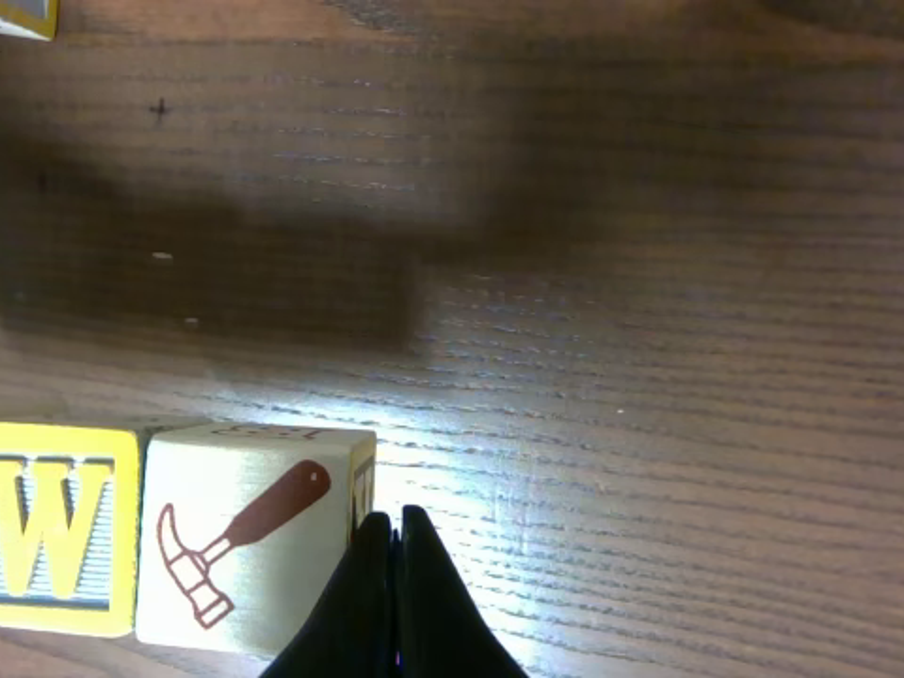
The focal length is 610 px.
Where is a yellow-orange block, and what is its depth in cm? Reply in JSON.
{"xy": [42, 526], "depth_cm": 8.5}
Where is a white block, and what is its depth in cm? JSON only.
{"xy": [257, 490], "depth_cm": 8.3}
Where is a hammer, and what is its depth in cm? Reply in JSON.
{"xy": [294, 492], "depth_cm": 8.3}
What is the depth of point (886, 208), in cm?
12.3
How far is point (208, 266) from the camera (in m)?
0.152
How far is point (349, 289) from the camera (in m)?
0.146
